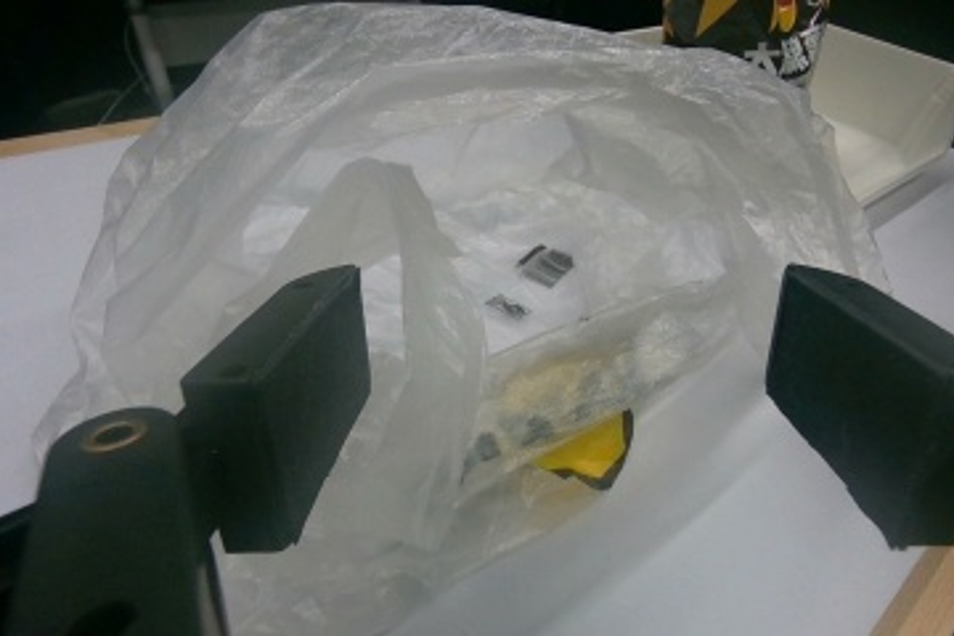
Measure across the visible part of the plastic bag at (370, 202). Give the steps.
True size ≈ 21.8 cm
Opposite edges: (242, 35), (594, 496)
Apparent size = sqrt((594 - 242)^2 + (496 - 35)^2) = 580 px
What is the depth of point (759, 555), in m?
0.230
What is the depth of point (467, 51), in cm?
20.9
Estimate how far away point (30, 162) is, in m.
0.371
